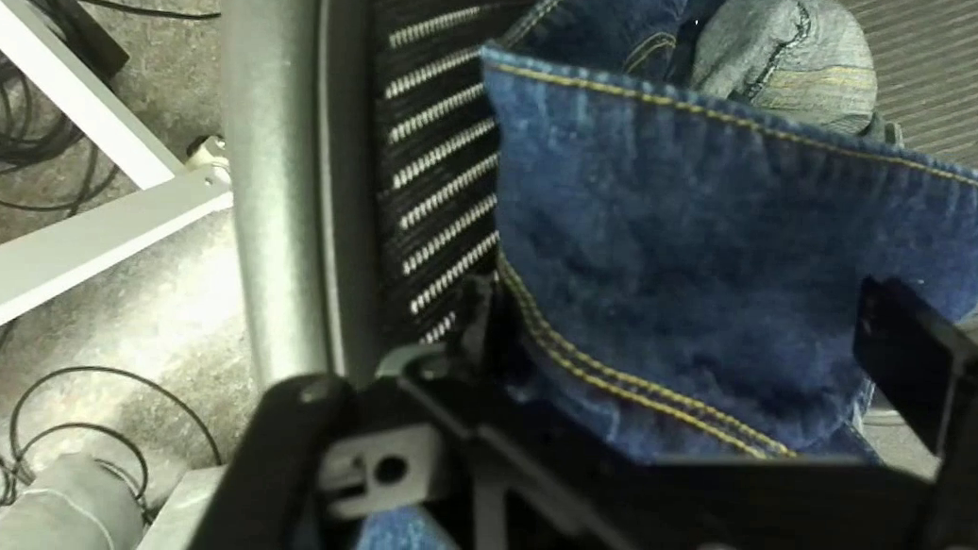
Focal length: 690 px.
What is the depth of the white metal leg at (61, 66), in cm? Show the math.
True size ≈ 6.0 cm
Edge pixels: (40, 88), (73, 54)
Size in pixels = √((73 - 40)² + (88 - 54)²) = 47 px
Depth = focal length · true size / size in pixels = 690 · 6.0 / 47 = 88.1 cm
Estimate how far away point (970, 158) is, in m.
0.662
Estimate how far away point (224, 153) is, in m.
1.052
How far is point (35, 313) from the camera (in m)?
1.175
